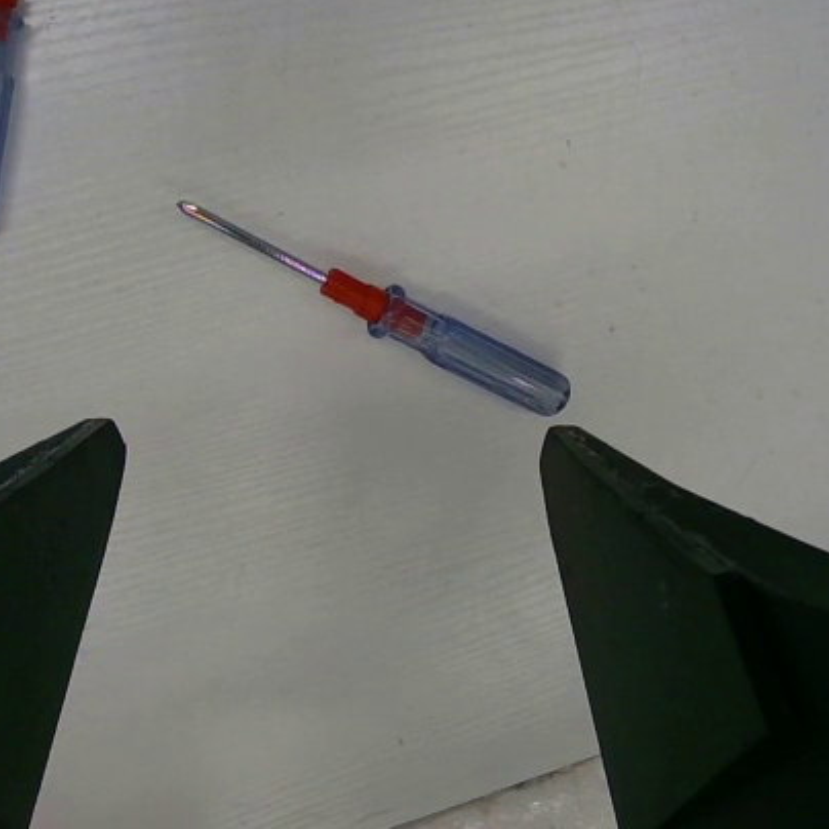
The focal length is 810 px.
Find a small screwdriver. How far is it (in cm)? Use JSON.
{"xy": [454, 345], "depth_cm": 28.6}
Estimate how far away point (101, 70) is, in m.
0.258
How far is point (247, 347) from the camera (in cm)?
28.6
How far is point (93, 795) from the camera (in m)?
0.310
